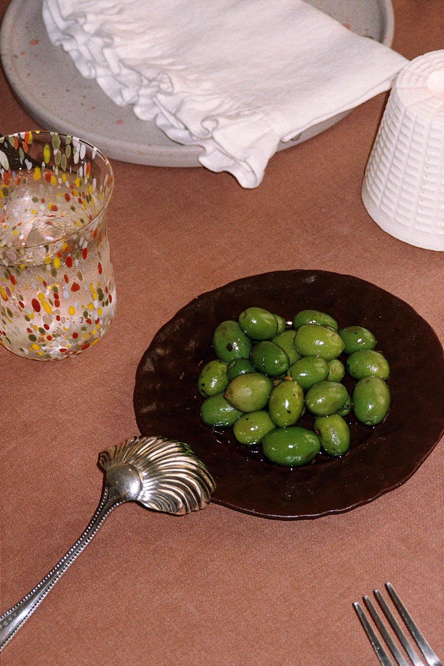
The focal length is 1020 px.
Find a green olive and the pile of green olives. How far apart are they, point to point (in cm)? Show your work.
Green olive: pixel (290, 446), depth ≈ 48.2 cm
Pile of green olives: pixel (292, 383), depth ≈ 49.4 cm
Gap in the image plane ≈ 2.9 cm
Depth gap = 49.4 - 48.2 = 1.2 cm
Distance = √(gap in the image plane² + depth gap²) = √(2.9² + 1.2²) = 3.1 cm
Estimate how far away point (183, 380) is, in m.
0.530
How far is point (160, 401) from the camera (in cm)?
51.5
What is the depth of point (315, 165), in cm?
65.5
